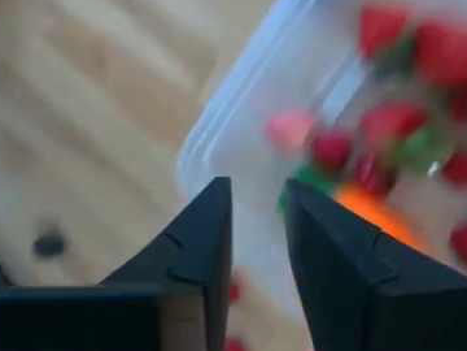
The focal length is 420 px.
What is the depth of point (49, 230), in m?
0.391
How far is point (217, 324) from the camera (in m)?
0.072
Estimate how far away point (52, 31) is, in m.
0.376
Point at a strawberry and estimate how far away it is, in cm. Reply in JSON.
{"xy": [453, 47], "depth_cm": 22.5}
